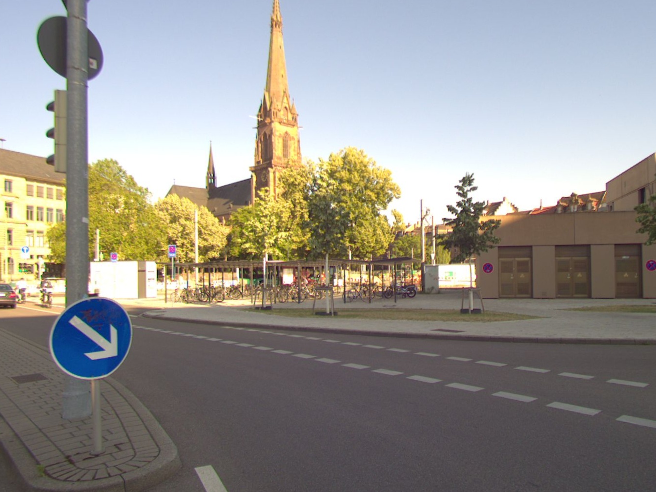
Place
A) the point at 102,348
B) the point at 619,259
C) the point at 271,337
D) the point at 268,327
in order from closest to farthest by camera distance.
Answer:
the point at 102,348, the point at 271,337, the point at 268,327, the point at 619,259

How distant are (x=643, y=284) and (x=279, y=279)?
38.3 meters

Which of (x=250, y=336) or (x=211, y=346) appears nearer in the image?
(x=211, y=346)

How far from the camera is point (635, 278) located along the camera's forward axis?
24519mm

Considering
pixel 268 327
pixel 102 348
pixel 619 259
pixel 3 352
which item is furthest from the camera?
pixel 619 259

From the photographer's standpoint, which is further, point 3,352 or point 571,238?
point 571,238

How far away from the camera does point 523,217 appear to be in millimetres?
25930

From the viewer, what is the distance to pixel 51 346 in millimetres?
11239

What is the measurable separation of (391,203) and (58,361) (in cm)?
6704

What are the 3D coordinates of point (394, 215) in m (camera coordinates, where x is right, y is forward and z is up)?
(10.34, 74.33, 4.51)

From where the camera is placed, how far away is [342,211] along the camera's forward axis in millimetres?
19442

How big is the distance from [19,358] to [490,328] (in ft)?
35.6

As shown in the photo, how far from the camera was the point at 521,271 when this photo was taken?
85.8 ft

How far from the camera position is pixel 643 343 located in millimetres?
9817

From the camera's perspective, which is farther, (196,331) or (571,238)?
(571,238)

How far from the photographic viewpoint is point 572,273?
25405 millimetres

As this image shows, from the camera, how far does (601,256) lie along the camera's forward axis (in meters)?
24.8

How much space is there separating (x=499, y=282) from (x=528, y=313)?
269 inches

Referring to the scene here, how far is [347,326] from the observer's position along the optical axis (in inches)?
570

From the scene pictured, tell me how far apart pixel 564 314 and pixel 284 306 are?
15988 mm

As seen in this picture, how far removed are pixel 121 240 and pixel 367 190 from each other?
3947cm

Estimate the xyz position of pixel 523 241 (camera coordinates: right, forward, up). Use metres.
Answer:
(10.74, 25.84, 0.25)

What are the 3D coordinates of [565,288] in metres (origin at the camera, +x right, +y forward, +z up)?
(12.94, 25.46, -2.22)
